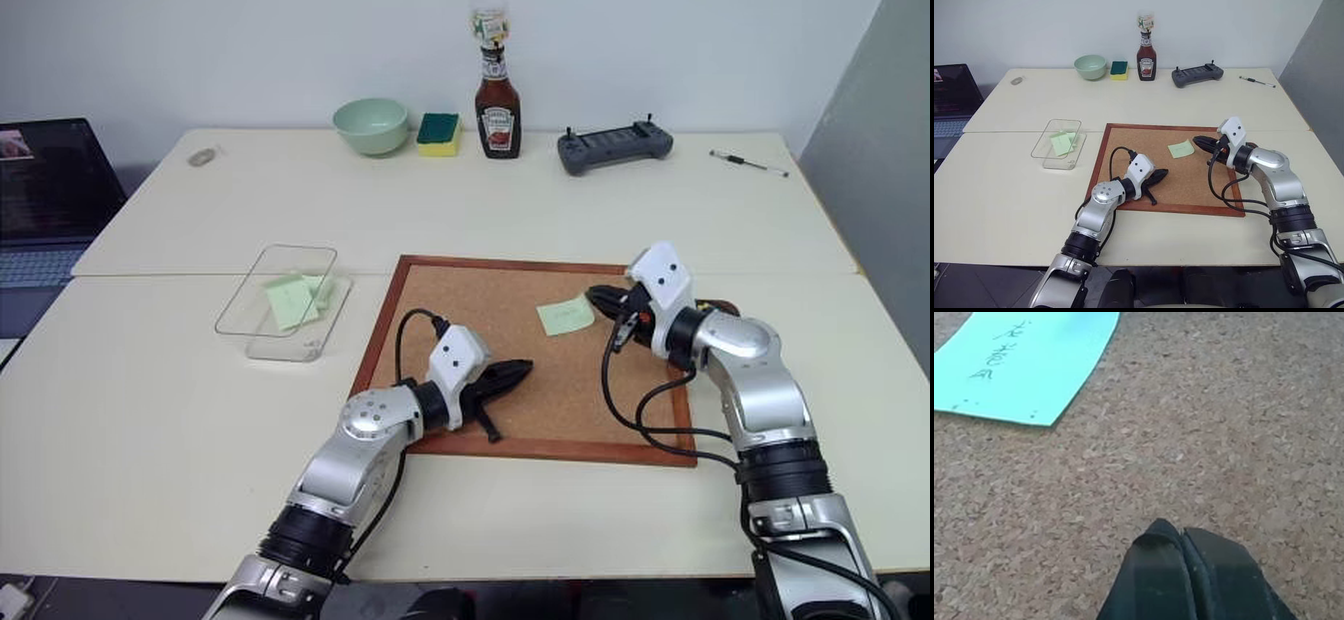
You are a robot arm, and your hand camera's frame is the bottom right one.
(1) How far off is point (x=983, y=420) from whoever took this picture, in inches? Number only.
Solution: 5.9
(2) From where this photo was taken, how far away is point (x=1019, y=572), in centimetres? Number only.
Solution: 11.2
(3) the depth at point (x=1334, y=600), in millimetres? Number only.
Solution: 105
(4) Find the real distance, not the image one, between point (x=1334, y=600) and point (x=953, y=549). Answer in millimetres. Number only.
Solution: 76
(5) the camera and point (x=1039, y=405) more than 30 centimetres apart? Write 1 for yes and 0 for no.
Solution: 0
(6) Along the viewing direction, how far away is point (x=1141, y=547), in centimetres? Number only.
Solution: 9.1
